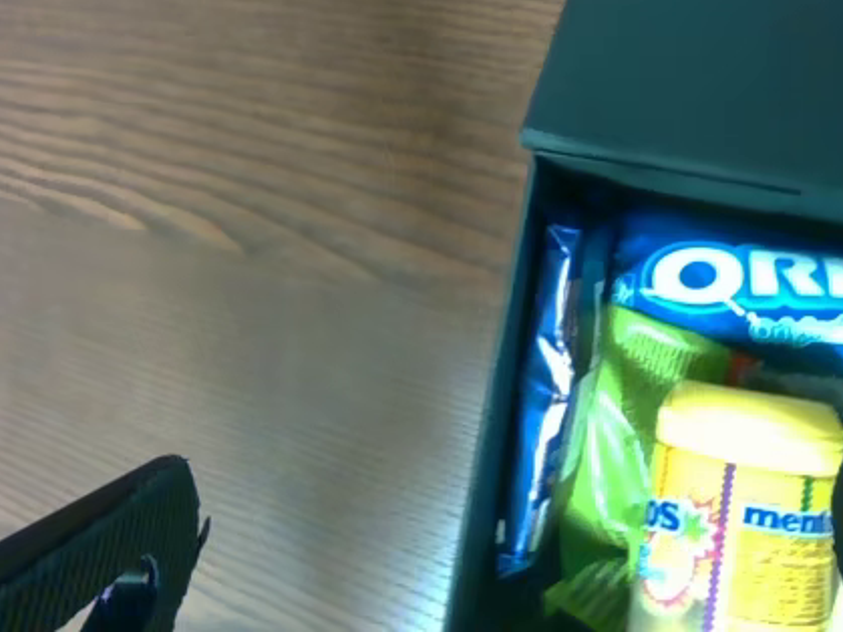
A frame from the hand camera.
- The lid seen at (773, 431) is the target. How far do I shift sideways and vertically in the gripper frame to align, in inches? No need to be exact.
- right: 3 in, then down: 2 in
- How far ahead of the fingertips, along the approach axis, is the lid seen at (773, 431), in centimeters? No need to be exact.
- 8 cm
